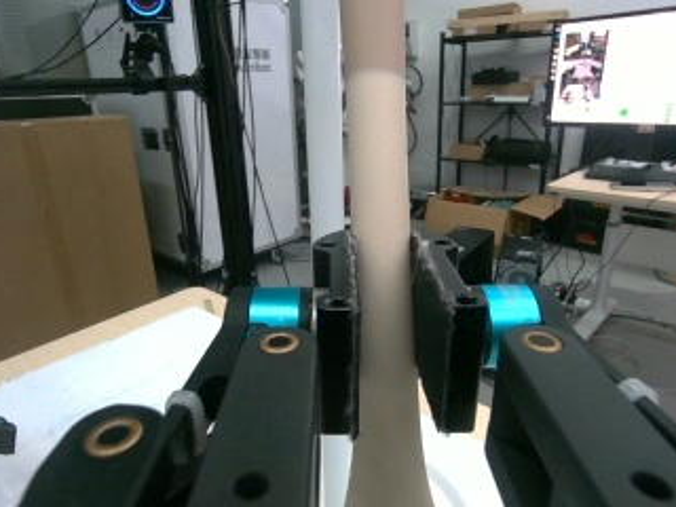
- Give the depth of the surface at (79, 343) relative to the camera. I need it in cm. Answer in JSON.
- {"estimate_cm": 65.2}
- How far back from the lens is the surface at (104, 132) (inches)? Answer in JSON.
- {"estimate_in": 70.2}
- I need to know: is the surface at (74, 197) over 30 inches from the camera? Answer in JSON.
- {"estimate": true}
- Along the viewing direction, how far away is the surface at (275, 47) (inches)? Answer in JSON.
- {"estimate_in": 92.1}
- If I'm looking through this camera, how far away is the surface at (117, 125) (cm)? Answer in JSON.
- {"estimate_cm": 180.6}
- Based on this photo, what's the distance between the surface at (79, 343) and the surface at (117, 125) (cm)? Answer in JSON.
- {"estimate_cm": 141.2}
